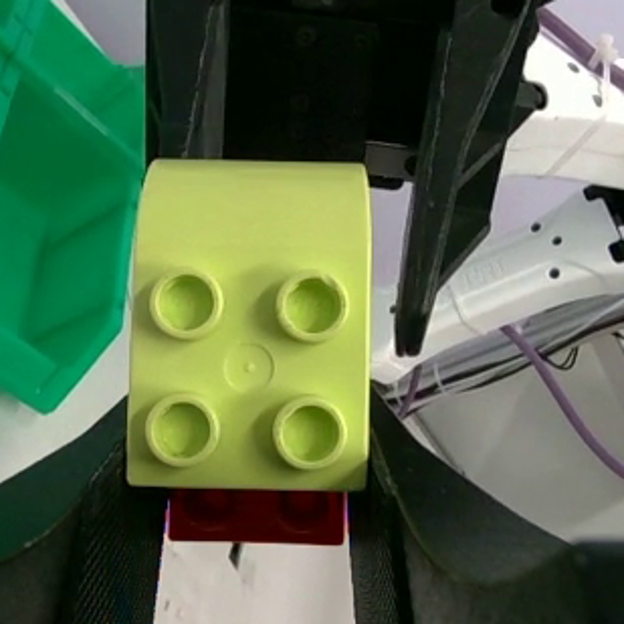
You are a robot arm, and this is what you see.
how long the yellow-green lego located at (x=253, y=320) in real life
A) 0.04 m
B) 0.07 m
A
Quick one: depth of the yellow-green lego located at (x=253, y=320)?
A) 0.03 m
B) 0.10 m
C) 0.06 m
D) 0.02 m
B
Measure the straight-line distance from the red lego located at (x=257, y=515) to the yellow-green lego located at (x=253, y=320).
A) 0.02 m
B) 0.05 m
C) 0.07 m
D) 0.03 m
D
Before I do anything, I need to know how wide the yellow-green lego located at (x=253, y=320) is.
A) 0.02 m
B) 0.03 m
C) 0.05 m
B
